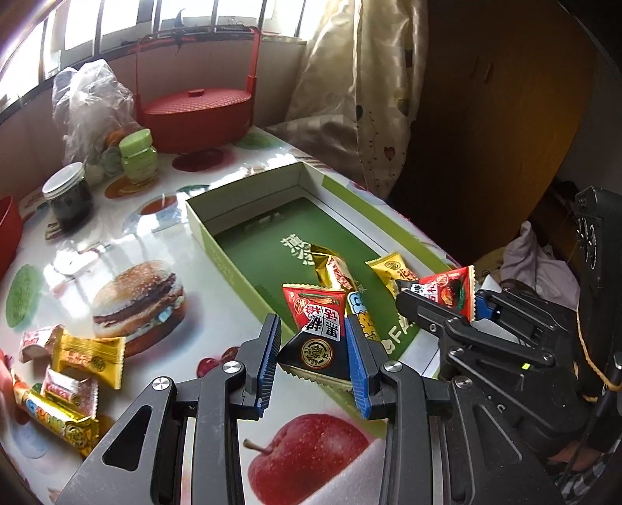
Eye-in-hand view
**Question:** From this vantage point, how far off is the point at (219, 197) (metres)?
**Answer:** 0.215

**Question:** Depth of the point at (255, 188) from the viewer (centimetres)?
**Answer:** 24.0

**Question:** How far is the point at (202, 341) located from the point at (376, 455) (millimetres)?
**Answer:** 146

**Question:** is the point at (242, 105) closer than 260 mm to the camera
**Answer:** no

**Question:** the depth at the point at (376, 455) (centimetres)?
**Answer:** 11.5

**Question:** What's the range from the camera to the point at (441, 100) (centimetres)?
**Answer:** 54.8

